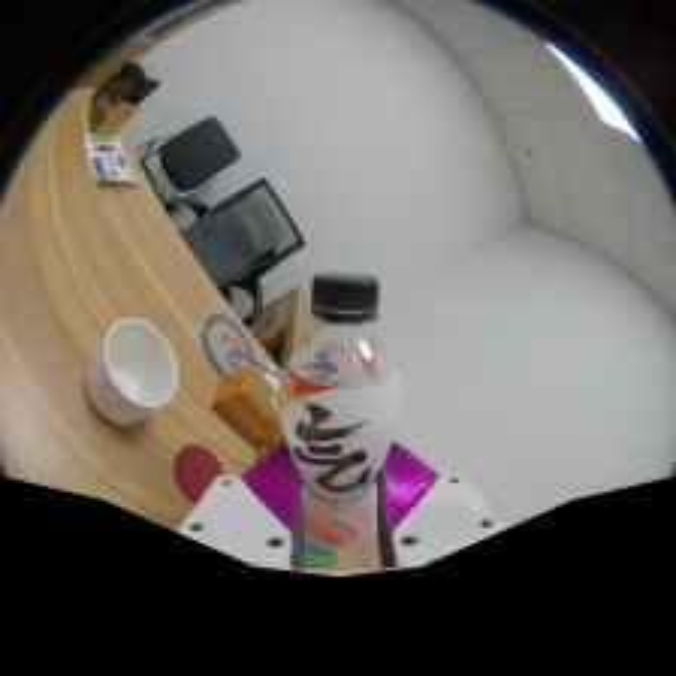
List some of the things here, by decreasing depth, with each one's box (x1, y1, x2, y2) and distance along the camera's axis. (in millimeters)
1. cardboard box: [250, 287, 311, 368], 1074 mm
2. black office chair: [172, 178, 305, 326], 1016 mm
3. black office chair: [136, 115, 241, 214], 957 mm
4. orange box: [211, 365, 284, 456], 369 mm
5. dark red coaster: [175, 444, 226, 504], 275 mm
6. white cup: [88, 317, 178, 426], 230 mm

